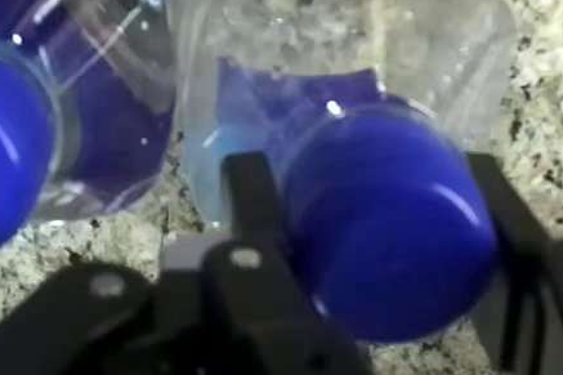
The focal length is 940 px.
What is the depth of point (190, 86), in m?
0.179
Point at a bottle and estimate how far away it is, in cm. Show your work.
Position in the image: (348, 39)
Edge pixels: (183, 86), (495, 115)
Apparent span = √((495 - 183)² + (115 - 86)²) = 313 px
Actual span ≈ 5.9 cm
Distance from the camera = focal length × actual span / apparent span = 940 × 5.9 / 313 = 17.7 cm
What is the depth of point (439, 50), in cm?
16.6
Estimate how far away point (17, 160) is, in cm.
13.5
